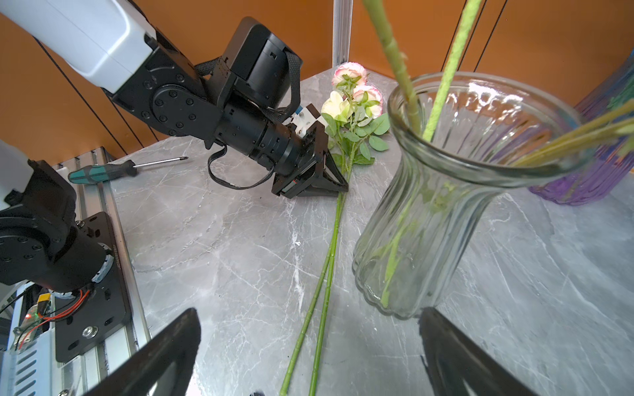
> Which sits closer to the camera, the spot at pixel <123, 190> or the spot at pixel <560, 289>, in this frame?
the spot at pixel <560, 289>
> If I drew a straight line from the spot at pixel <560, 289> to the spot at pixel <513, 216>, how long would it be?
3.9 inches
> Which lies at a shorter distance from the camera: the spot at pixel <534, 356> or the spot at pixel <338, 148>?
the spot at pixel <534, 356>
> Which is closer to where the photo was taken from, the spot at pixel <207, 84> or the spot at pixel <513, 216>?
the spot at pixel <207, 84>
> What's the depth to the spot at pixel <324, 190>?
13.1 inches
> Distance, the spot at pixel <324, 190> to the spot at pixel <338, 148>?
6.0 inches
